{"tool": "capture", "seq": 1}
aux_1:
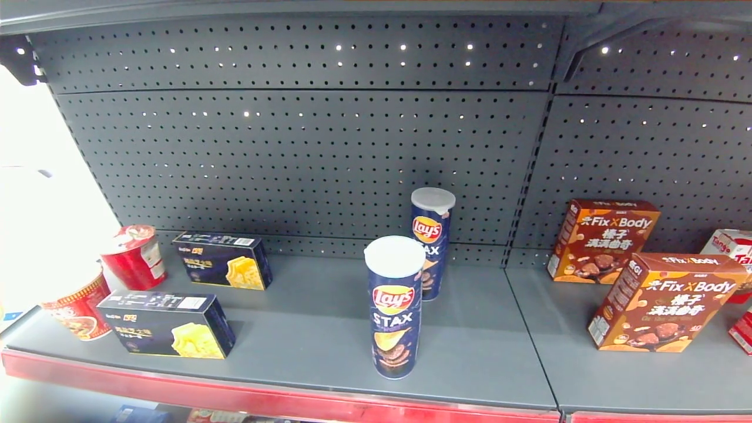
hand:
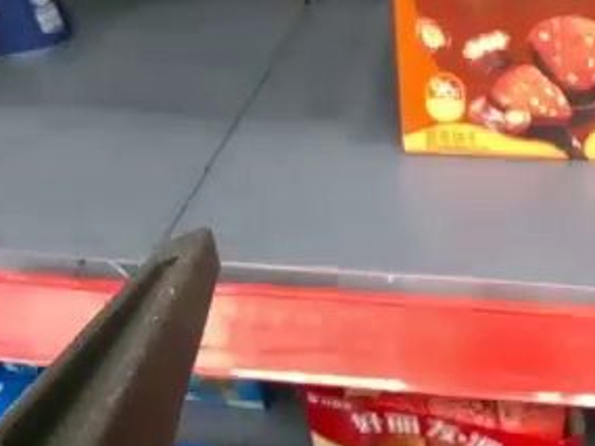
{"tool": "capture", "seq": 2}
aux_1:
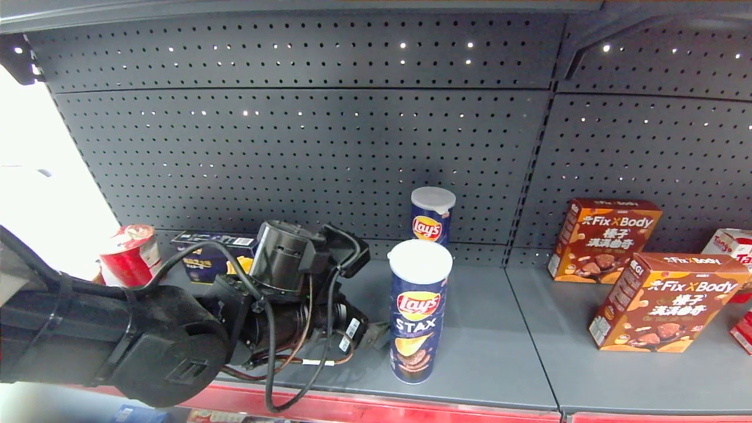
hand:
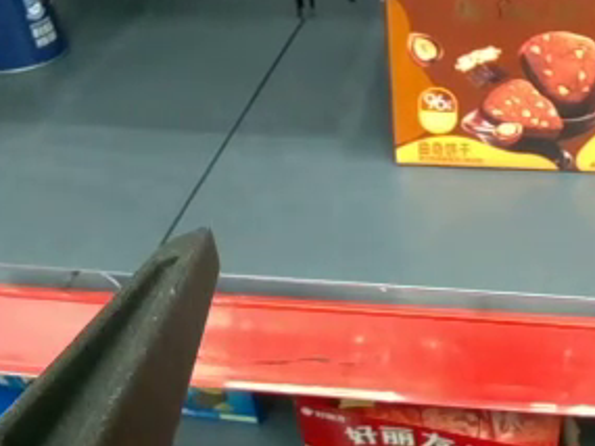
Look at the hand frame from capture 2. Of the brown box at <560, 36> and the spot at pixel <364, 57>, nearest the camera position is the brown box at <560, 36>.
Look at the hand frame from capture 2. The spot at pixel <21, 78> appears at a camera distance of 0.473 m.
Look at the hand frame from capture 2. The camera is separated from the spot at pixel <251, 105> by 0.413 m.
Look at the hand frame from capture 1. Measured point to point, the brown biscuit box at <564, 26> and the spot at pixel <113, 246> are 0.213 m apart.
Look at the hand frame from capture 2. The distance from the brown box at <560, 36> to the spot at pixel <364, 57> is 0.183 m.
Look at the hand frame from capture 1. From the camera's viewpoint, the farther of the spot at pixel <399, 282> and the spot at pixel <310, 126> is the spot at pixel <310, 126>.
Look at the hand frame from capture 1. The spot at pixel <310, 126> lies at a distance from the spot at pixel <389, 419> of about 0.315 m.
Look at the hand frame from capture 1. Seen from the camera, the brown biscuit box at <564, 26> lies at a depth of 0.275 m.
